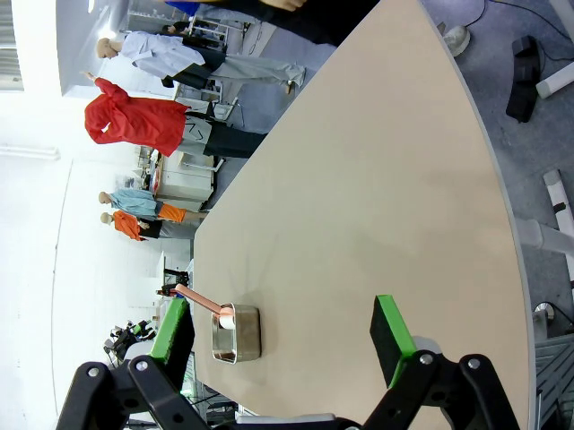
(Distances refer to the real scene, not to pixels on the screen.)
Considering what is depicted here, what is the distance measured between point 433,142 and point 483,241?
115 mm

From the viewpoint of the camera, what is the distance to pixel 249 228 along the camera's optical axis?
73.4cm

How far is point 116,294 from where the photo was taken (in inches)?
157.73

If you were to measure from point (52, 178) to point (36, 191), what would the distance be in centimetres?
31.9

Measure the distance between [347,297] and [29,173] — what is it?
5.16 m

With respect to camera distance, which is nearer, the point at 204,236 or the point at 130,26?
the point at 204,236

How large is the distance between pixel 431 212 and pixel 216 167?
4708 millimetres

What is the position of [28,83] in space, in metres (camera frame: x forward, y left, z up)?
(3.145, 3.622, 1.915)

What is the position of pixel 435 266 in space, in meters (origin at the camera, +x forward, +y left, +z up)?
(0.285, -0.140, -0.043)

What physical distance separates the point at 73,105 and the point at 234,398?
466.5 centimetres

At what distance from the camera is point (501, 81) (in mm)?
927

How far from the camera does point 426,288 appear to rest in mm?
291

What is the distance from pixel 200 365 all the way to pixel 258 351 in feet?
1.93

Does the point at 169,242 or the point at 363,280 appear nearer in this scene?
the point at 363,280

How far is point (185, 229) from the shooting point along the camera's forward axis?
4208mm

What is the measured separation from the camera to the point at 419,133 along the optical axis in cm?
31.7

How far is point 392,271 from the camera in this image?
1.101ft

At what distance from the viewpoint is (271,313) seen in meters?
0.59

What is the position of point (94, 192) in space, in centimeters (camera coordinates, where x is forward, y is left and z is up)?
(419.6, 287.1, 43.0)

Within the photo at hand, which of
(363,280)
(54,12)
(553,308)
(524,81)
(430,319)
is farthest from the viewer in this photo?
(54,12)

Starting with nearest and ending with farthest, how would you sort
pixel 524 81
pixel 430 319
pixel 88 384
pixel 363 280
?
pixel 88 384 < pixel 430 319 < pixel 363 280 < pixel 524 81

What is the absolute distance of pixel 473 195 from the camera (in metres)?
0.25

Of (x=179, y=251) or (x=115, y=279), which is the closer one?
(x=115, y=279)
